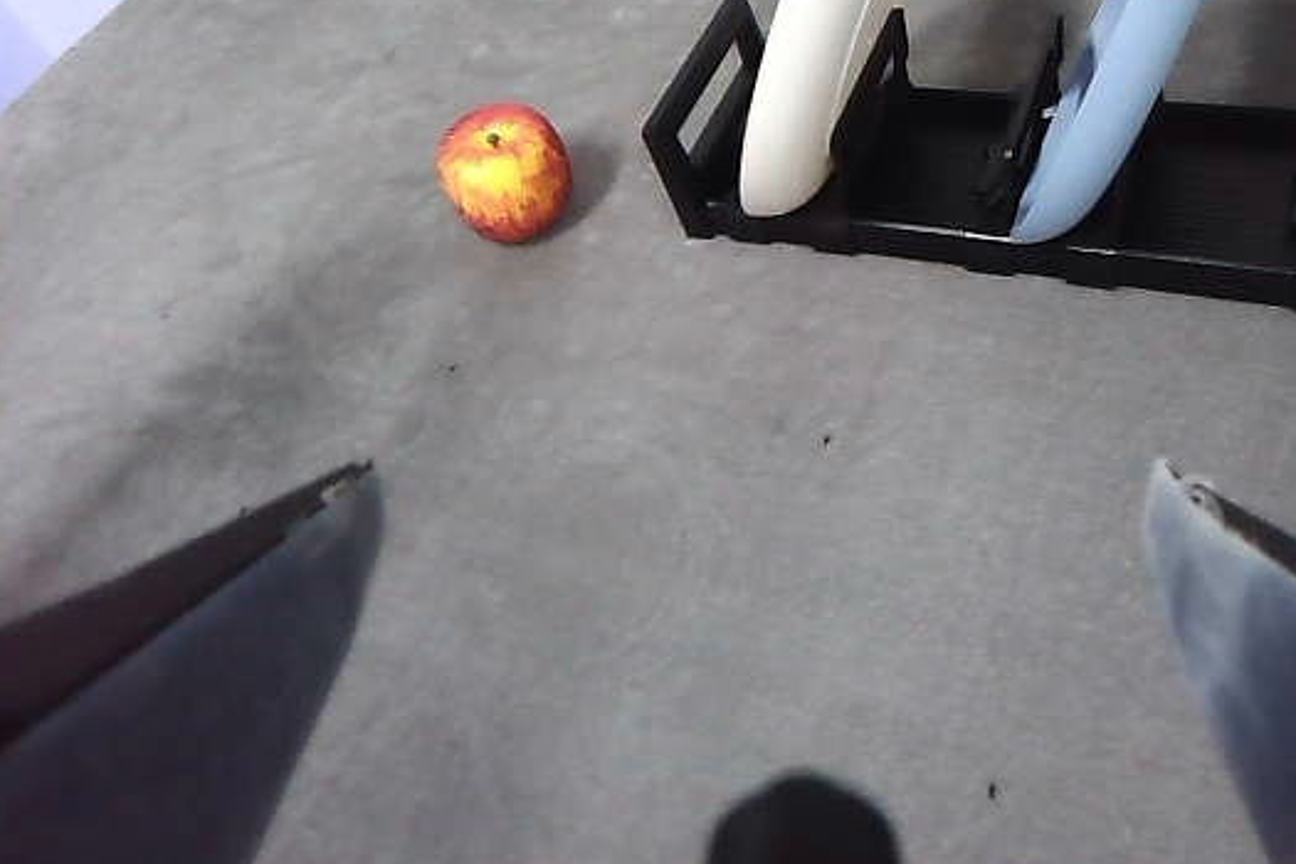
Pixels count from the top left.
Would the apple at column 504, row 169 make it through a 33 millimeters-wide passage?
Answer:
no
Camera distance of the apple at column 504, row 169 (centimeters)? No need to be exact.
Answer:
60 centimeters
